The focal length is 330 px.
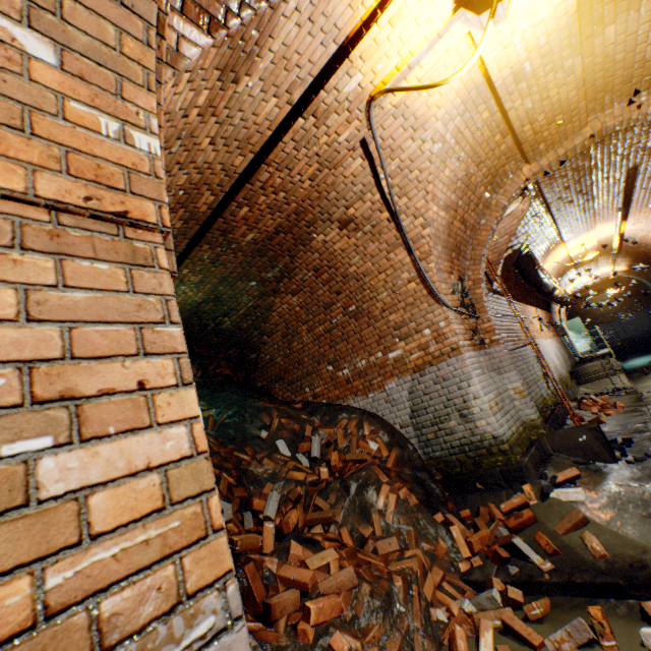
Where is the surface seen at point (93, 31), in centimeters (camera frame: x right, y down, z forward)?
(-73, -92, 102)

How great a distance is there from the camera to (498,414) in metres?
4.67

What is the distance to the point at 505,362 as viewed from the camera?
18.2 ft

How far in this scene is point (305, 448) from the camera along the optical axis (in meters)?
4.93

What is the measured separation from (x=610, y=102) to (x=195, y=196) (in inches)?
227

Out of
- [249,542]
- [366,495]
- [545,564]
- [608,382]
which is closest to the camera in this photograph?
[249,542]

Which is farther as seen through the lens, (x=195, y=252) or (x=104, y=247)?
(x=195, y=252)

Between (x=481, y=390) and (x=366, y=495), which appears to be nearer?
(x=366, y=495)

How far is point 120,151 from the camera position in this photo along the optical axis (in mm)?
1021

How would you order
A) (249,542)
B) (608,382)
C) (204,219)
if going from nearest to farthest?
(249,542), (204,219), (608,382)

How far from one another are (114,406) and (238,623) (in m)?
0.57

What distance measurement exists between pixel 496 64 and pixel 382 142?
1.30m

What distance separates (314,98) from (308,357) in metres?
4.46

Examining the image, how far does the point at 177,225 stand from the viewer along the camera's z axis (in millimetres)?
3967

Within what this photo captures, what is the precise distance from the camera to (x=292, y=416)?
17.9 ft

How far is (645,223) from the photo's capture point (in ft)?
31.0

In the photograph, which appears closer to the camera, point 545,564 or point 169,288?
point 169,288

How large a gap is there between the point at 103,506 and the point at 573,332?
22.8 m

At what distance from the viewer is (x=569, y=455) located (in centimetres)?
493

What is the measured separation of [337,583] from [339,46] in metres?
4.51

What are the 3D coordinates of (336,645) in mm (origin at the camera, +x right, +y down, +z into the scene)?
(73, 2196, 2234)

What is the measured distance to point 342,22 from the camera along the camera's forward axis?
260 cm

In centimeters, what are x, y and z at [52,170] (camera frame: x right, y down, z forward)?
(-72, -41, 86)
